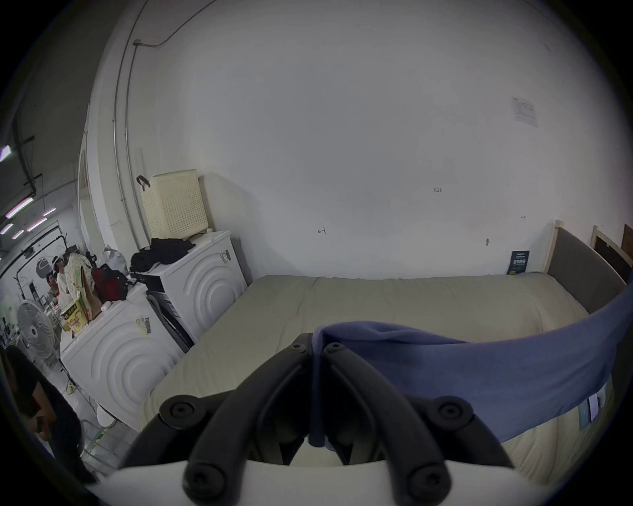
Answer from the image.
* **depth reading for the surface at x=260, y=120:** 35 inches
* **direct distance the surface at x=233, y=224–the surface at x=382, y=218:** 39 inches
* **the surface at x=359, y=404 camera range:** 2 inches
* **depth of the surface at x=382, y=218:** 37 inches
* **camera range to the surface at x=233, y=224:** 49 inches
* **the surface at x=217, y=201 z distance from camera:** 48 inches
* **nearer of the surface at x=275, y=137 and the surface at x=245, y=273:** the surface at x=275, y=137
